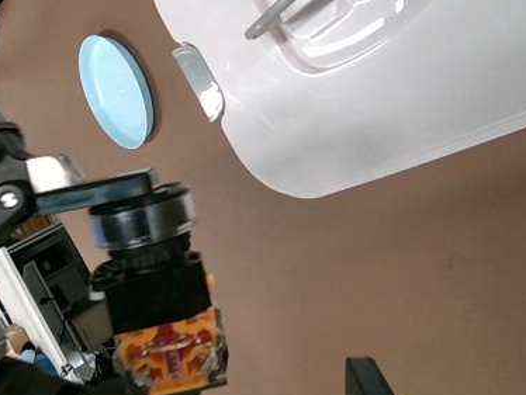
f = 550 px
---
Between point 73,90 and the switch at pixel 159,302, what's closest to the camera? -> the switch at pixel 159,302
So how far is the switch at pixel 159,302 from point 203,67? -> 26.2 centimetres
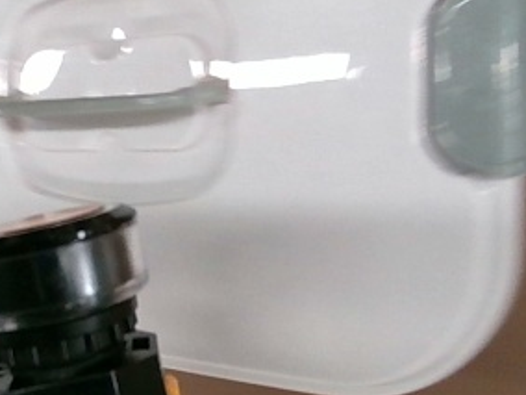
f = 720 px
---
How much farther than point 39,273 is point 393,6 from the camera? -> 15.2 centimetres
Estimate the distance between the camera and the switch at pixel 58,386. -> 10.8 centimetres
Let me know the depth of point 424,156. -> 25.7 centimetres
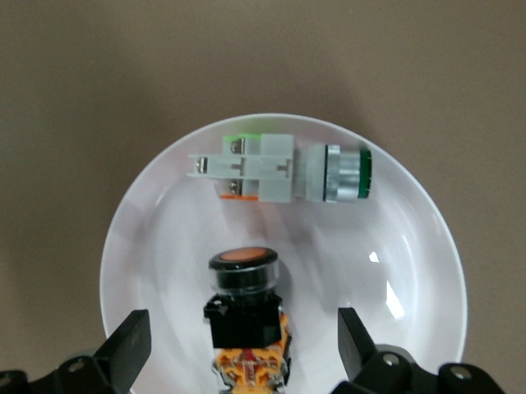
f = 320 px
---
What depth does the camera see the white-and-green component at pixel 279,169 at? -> 13.9 centimetres
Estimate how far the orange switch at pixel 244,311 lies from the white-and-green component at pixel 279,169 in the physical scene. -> 6.9 centimetres
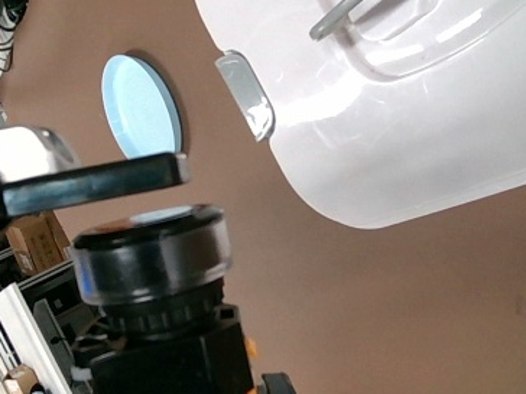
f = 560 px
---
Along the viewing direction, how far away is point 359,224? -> 36.0 centimetres
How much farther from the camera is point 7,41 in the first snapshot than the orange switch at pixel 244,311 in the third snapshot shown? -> 94.3 centimetres
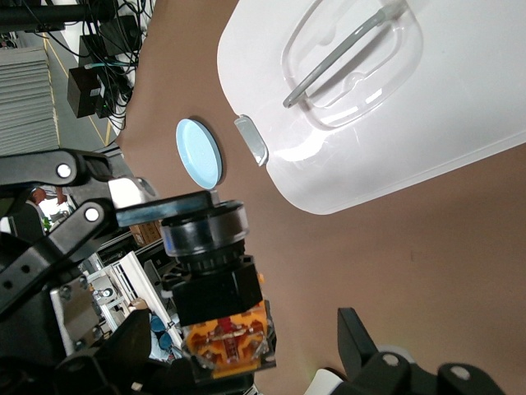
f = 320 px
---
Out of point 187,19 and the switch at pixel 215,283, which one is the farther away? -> point 187,19
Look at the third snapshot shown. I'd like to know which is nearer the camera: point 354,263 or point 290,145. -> point 290,145
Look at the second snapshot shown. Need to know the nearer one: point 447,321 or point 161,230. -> point 447,321
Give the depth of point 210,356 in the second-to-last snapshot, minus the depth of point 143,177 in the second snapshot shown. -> -19.0 centimetres
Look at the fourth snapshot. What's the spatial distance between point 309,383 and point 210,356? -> 68.9 centimetres
